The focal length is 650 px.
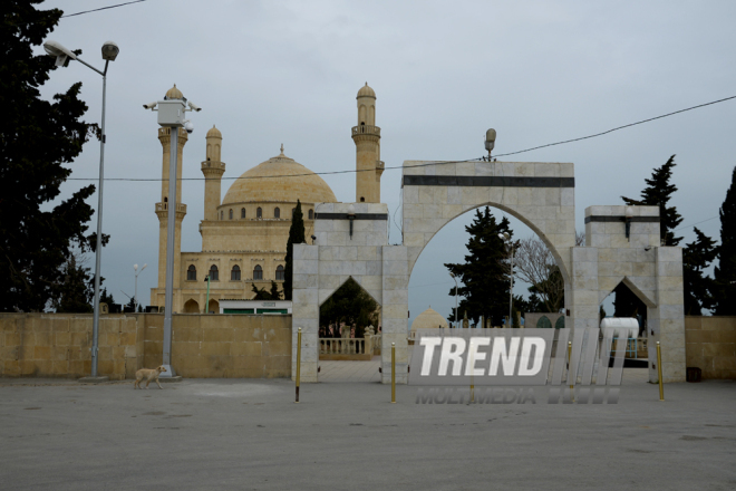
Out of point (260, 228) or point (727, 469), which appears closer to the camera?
point (727, 469)

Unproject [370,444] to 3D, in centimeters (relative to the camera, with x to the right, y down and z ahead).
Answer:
(4, 254, 827)

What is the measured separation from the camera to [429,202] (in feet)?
55.6

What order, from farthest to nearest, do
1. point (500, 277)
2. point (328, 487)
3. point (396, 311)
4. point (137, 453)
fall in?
point (500, 277) → point (396, 311) → point (137, 453) → point (328, 487)

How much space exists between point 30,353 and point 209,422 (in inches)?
353

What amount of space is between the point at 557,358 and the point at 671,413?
6355mm

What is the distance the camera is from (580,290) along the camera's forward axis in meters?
16.8

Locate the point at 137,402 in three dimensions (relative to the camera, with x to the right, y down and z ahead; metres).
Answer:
(-4.43, 3.01, 12.45)

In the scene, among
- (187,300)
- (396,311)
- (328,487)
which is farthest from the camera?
(187,300)

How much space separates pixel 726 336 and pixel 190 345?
14407mm

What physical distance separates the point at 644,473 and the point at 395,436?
3.29 m

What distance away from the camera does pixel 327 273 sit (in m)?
17.0

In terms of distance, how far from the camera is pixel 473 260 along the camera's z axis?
152 feet

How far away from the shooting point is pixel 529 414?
11.0 m

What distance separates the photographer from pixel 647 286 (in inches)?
673

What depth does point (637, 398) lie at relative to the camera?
44.0 feet

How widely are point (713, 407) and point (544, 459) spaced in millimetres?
6431

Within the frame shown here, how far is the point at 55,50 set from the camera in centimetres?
1584

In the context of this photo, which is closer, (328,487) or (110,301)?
(328,487)

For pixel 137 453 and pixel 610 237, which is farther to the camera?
pixel 610 237

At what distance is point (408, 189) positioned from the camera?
1689 centimetres

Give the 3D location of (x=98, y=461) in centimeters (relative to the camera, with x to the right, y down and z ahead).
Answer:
(-300, 240, 720)

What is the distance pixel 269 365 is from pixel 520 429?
370 inches
